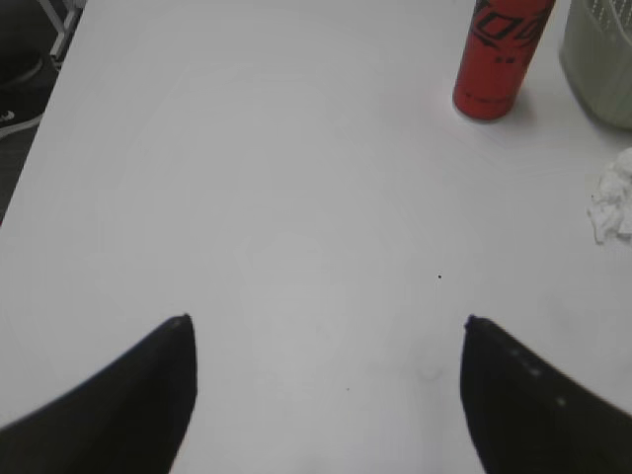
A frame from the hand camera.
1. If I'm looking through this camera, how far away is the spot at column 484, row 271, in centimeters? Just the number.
38.6
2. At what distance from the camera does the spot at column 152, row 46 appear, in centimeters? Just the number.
54.0
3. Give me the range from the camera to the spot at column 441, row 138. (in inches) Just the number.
18.0
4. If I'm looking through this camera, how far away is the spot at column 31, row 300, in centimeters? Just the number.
39.0
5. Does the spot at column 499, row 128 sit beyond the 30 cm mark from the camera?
yes
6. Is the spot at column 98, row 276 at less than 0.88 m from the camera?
yes
